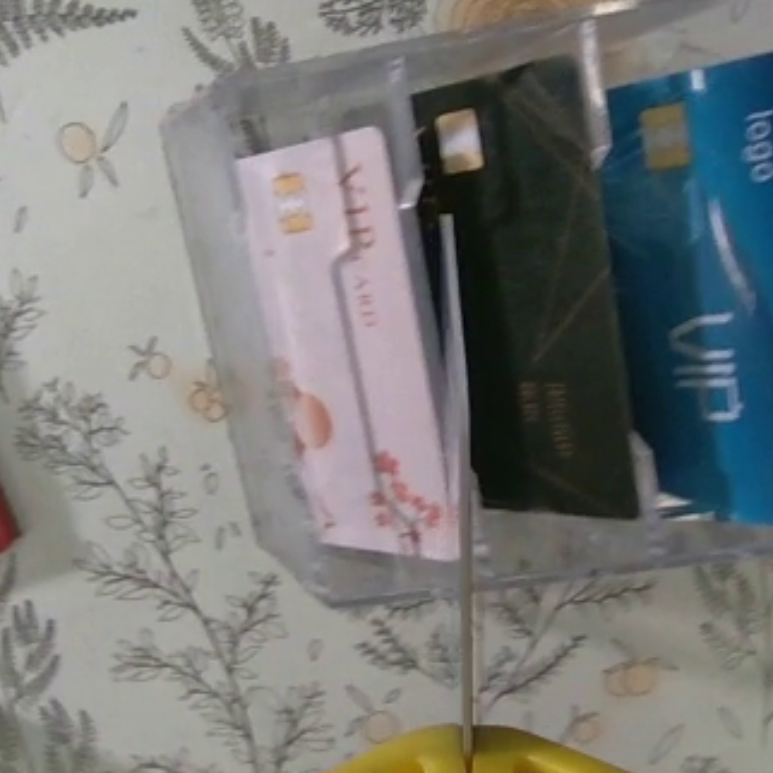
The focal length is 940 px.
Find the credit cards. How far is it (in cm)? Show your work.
Location: (474, 226)
Opposite edges: (494, 77), (559, 512)
Apparent span = √((559 − 494)² + (512 − 77)²) = 440 px
True span ≈ 8.3 cm
Depth = focal length × true span ÷ apparent span = 940 × 8.3 ÷ 440 = 17.7 cm
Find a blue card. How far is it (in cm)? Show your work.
Location: (726, 282)
Opposite edges: (702, 68), (743, 524)
Apparent span = √((743 − 702)² + (524 − 68)²) = 458 px
True span ≈ 8.5 cm
Depth = focal length × true span ÷ apparent span = 940 × 8.5 ÷ 458 = 17.4 cm
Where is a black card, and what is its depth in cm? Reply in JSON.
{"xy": [534, 392], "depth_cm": 18.4}
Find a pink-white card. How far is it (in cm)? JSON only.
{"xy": [342, 354], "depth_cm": 19.3}
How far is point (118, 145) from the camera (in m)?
0.21
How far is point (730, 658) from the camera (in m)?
0.25
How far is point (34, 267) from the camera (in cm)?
21.2
